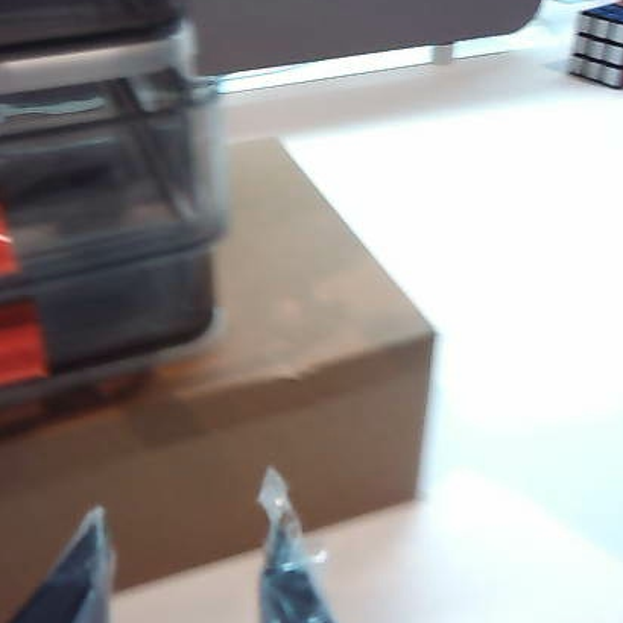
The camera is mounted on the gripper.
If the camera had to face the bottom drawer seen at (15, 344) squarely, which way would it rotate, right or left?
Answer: left
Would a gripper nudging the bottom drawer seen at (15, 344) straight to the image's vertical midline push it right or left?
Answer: right
